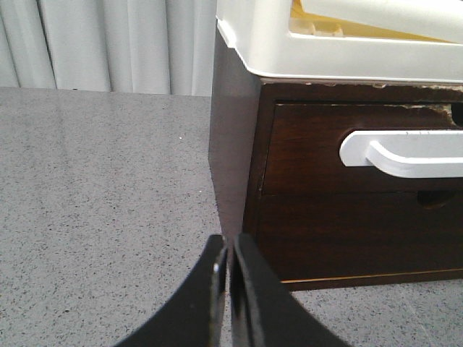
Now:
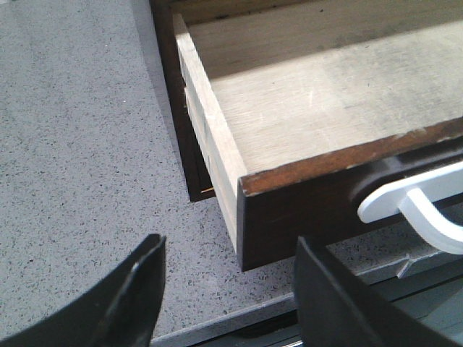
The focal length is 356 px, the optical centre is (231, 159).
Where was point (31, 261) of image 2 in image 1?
[67, 311]
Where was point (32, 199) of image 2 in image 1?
[83, 252]
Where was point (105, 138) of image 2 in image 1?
[162, 212]
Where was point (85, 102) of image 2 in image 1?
[152, 178]
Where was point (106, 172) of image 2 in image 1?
[157, 243]
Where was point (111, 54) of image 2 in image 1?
[183, 145]
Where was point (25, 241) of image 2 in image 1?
[67, 290]
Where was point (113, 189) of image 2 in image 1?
[161, 261]
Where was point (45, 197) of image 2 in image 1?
[96, 253]
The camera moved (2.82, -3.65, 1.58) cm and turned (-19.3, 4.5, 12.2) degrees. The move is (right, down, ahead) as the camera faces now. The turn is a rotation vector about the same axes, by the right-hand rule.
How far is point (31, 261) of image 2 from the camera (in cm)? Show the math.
Same point in image 1: (67, 311)
Lens distortion: small
With the camera's turn undone = (67, 311) rotated by (19.3, -4.5, -12.2) degrees = (71, 218)
Parallax in y = 218 - 261 = -43 px
Pixels from centre = 218 - 159 = 59 px
Depth = (focal length × move down - pixels from centre × move ahead) / parallax = (356 × (-3.65) - 59 × 1.58) / (-43) = (-1299.4 - 93.22) / (-43) = -1392.62 / (-43) = 32.4 cm
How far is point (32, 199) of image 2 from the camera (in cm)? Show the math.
Same point in image 1: (83, 252)
Lens distortion: small
With the camera's turn undone = (83, 252) rotated by (19.3, -4.5, -12.2) degrees = (67, 164)
Parallax in x = 67 - 32 = 35 px
Pixels from centre = 67 - 231 = -164 px
Depth = (focal length × move right - pixels from centre × move ahead) / parallax = (356 × 2.82 - (-164) × 1.58) / 35 = (1003.92 - (-259.12)) / 35 = 1263.04 / 35 = 36.1 cm
